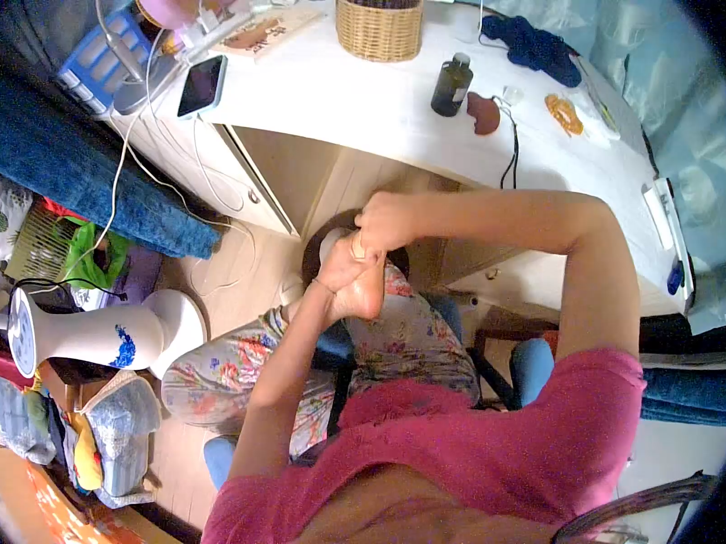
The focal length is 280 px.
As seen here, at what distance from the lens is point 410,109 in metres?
0.355

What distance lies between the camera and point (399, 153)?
1.127 ft

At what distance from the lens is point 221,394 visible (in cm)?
39.8

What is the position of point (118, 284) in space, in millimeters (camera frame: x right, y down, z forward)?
(-916, 51, 748)

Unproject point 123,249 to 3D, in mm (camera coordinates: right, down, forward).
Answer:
(-895, -83, 757)

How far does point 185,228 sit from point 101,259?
0.355 m

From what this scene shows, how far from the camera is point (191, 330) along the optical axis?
970 mm

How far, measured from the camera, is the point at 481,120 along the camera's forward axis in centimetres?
35.3

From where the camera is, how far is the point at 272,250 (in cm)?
110.0

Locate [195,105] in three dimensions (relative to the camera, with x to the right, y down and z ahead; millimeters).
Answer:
(-272, -278, 337)

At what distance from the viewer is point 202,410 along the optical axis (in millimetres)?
372

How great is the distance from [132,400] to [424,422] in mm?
1176

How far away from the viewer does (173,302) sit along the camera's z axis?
100.2 centimetres

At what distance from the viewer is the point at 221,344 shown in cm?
42.2
